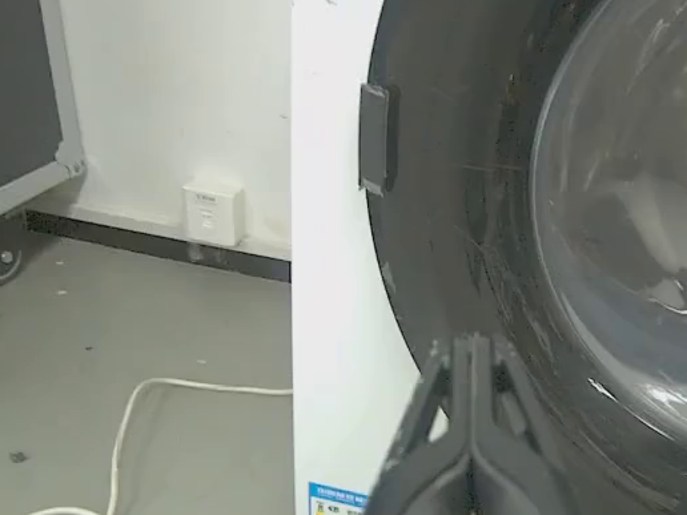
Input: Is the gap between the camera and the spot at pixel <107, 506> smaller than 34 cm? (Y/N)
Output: N
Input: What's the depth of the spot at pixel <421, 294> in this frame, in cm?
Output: 42.7 cm.
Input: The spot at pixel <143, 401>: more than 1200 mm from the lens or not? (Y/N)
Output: N
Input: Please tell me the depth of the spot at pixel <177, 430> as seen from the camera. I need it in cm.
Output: About 86.9 cm.
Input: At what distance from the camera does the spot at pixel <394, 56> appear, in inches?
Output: I'd say 14.5 in.
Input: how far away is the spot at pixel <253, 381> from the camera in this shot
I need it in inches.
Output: The camera is 37.6 in from the spot at pixel <253, 381>.
